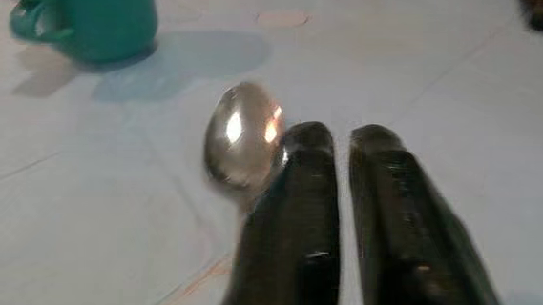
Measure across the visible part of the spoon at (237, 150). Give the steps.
True size: about 5.1 cm
Opposite edges: (214, 180), (276, 102)
Size in the image = sqrt((276 - 214)^2 + (180 - 102)^2) = 100 px
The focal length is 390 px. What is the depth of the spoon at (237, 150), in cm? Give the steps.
Depth = focal length * true size / size in the image = 390 * 5.1 / 100 = 19.9 cm
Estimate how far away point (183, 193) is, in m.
0.175
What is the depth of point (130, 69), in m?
0.274
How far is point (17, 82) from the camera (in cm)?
25.9
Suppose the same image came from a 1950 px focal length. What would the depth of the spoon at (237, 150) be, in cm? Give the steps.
Depth = focal length * true size / size in the image = 1950 * 5.1 / 100 = 99.5 cm
